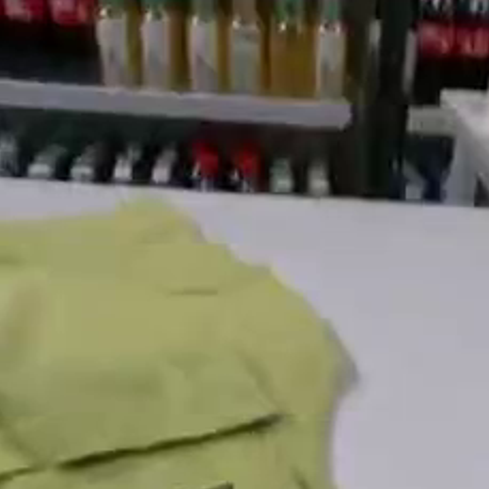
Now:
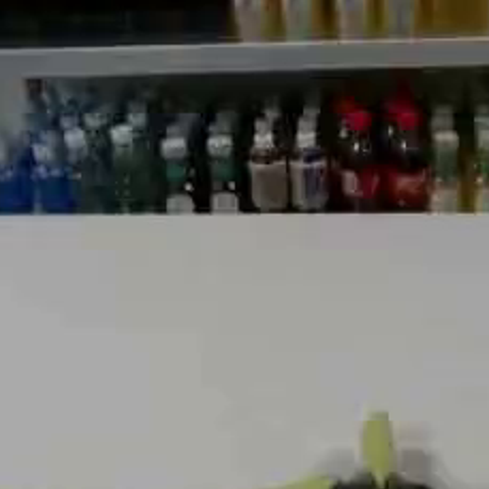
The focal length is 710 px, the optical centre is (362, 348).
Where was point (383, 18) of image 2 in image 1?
[230, 79]
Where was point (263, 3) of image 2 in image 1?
[127, 57]
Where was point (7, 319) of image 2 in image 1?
out of view
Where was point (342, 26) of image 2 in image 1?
[195, 83]
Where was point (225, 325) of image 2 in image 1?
[46, 238]
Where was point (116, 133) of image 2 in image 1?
out of view
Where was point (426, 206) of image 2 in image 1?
hidden
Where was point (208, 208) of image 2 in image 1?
hidden
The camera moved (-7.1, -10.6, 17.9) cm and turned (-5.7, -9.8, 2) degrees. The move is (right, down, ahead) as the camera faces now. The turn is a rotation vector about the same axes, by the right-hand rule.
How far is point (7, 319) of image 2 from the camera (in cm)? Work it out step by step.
Same point in image 1: out of view, so can't triangulate
Depth by eye ≈ 32.2 cm
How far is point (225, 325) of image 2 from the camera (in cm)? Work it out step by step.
Same point in image 1: (46, 238)
Lens distortion: small
With the camera's turn undone = (46, 238) rotated by (5.7, 9.8, -2) degrees = (173, 182)
Parallax in y = 182 - 325 = -143 px
Pixels from centre = 182 - 348 = -166 px
Depth = (focal length · move down - pixels from centre · move ahead) / parallax = (710 · (-10.6) - (-166) · 17.9) / (-143) = (-7526 - (-2971.4)) / (-143) = -4554.6 / (-143) = 31.9 cm
